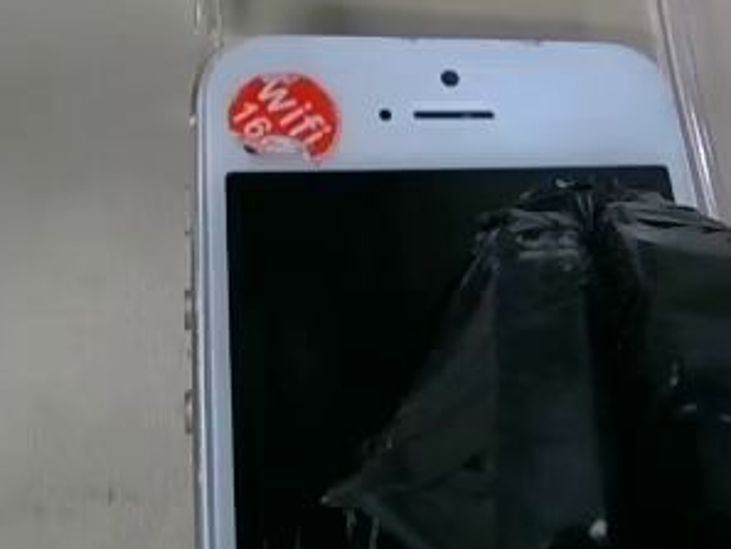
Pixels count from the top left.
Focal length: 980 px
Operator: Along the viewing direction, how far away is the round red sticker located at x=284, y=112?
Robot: around 0.103 meters
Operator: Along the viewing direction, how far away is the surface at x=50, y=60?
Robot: around 0.114 meters
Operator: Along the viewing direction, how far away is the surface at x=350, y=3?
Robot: around 0.117 meters
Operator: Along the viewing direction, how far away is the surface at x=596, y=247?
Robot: around 0.083 meters
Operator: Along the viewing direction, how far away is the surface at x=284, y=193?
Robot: around 0.102 meters
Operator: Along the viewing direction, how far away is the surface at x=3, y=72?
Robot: around 0.114 meters
